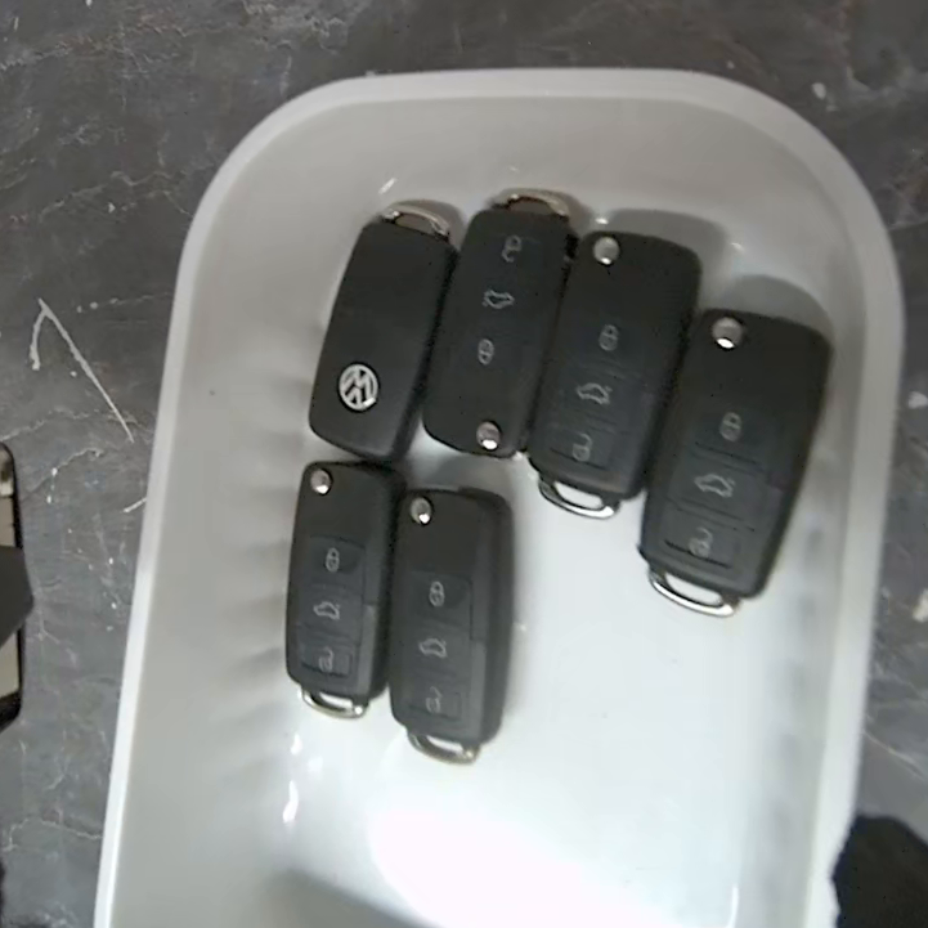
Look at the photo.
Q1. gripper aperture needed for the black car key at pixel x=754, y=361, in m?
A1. Around 0.032 m.

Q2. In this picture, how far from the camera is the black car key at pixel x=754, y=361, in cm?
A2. Around 20.4 cm.

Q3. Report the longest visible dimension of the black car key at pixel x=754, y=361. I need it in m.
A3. Around 0.070 m.

